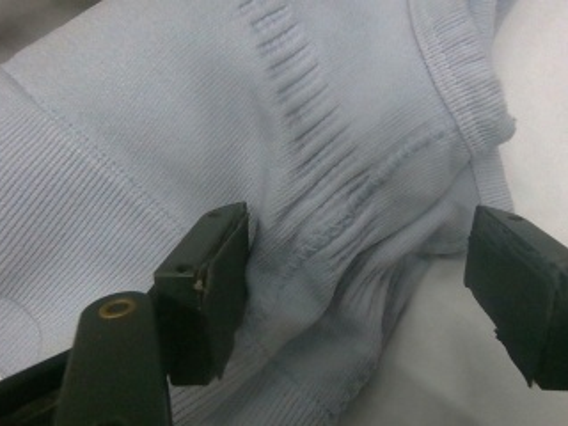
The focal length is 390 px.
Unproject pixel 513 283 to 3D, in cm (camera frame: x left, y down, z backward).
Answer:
(-4.7, 1.4, -7.4)

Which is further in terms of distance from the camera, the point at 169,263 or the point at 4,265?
the point at 4,265

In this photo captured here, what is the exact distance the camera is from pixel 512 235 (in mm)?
76

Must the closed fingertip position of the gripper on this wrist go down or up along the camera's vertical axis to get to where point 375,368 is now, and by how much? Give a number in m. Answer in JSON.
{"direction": "down", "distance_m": 0.037}

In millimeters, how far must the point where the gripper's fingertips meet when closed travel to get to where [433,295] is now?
36

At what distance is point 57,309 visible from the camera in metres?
0.099

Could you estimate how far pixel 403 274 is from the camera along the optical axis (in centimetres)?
11.1

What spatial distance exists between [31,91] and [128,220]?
4.0cm

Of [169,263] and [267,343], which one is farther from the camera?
[267,343]

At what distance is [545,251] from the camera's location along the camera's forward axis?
6.8 centimetres

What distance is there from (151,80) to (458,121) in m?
0.077

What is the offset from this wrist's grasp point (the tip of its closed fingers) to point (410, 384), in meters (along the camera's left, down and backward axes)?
(-0.019, 0.046, -0.003)

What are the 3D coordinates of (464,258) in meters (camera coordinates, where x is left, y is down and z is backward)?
(-0.055, 0.014, -0.113)

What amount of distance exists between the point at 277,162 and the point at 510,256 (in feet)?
0.185

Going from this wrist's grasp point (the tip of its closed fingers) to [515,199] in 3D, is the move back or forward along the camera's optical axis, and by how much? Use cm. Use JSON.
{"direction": "forward", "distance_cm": 2.1}

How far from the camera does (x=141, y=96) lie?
0.098 metres

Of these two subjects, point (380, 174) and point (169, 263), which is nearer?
point (169, 263)

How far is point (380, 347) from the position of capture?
0.345 ft

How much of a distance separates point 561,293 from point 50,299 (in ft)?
0.363

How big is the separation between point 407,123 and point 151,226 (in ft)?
0.221

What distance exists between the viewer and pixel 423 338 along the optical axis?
0.118m

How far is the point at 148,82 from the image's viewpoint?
0.099 m

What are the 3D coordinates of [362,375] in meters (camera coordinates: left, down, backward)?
(-0.020, 0.041, -0.097)

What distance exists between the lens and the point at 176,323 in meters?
0.071

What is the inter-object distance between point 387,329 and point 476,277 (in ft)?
0.110
